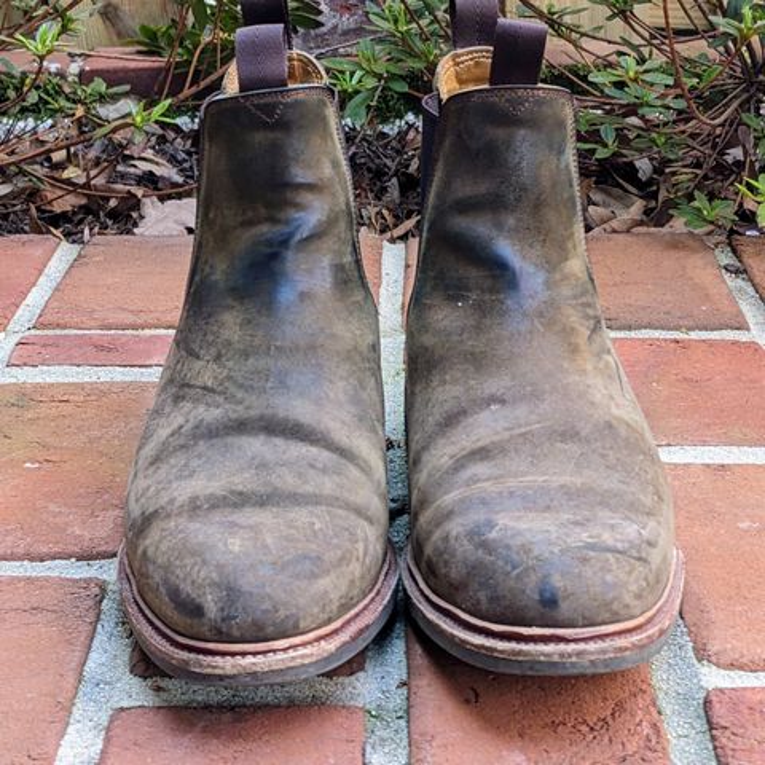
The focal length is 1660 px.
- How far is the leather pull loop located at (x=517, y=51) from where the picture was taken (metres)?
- Around 0.726 metres.
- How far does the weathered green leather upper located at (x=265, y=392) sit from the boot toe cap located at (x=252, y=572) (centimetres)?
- Roughly 11.1 centimetres in a straight line.
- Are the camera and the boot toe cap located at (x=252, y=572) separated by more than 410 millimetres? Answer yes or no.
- Yes
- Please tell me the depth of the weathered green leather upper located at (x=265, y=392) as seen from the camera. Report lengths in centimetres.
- That's 73.0 centimetres.
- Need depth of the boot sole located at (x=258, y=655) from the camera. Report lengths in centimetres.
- The depth is 63.5 centimetres.
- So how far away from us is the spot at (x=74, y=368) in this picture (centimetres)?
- Roughly 92.0 centimetres.
